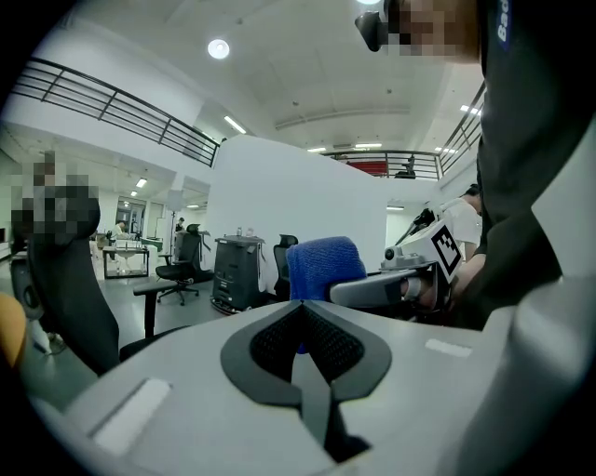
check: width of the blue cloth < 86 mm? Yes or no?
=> yes
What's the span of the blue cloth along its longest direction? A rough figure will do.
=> ~85 mm
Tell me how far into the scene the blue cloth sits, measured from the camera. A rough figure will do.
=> ~144 mm
